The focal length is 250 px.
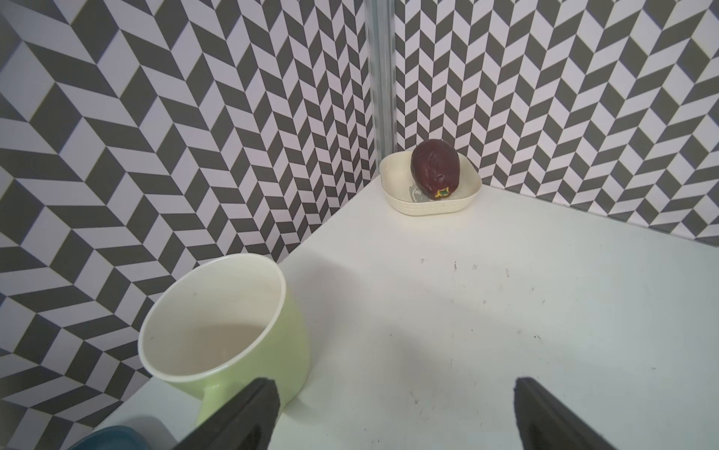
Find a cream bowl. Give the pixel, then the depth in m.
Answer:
(392,182), 0.445 m

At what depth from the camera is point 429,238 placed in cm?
34.7

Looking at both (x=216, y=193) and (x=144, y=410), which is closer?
(x=144, y=410)

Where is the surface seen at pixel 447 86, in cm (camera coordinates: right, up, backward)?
(13.4, 22.4, -41.9)

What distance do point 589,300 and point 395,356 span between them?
220 millimetres

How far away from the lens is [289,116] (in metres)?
0.36

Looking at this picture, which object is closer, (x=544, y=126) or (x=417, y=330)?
(x=417, y=330)

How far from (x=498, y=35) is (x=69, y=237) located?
53.5cm

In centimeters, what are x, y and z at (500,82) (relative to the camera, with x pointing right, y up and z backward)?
(19.9, 20.8, -37.8)

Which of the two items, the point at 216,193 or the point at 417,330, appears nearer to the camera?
the point at 417,330

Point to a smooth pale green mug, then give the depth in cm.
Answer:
(272, 351), 15.1 cm

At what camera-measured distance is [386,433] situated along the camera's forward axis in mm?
196

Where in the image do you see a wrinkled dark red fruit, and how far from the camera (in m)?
(435, 167), 0.388 m

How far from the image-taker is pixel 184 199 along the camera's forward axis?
0.29 meters

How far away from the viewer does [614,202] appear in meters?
0.37

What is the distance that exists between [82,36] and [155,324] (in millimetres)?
213

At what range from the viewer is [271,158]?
35.9 centimetres

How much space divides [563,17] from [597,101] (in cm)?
10.8

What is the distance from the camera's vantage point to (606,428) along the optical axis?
0.636 ft

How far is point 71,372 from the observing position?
25.6 centimetres
